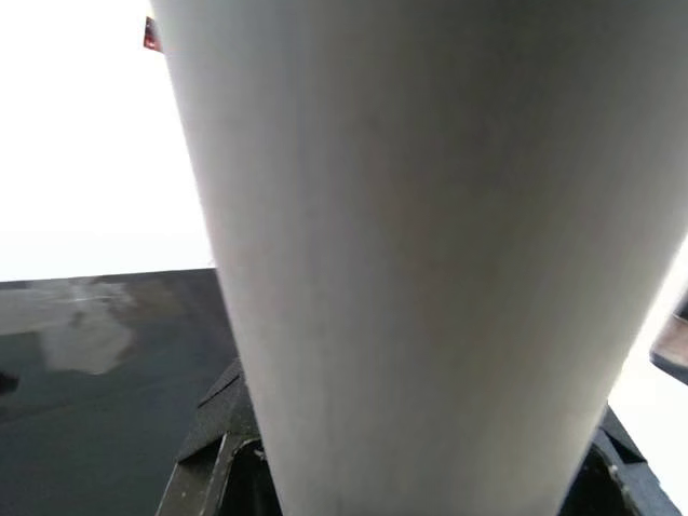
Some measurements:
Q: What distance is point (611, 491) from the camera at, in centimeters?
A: I'd say 6.3 cm.
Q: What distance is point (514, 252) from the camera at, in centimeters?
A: About 4.4 cm.
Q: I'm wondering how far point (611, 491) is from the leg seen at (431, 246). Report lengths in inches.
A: That's roughly 2.0 in.
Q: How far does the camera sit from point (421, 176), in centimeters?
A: Roughly 4.1 cm from the viewpoint.
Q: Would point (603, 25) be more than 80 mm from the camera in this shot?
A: no
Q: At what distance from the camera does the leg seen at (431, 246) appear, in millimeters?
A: Its depth is about 44 mm.
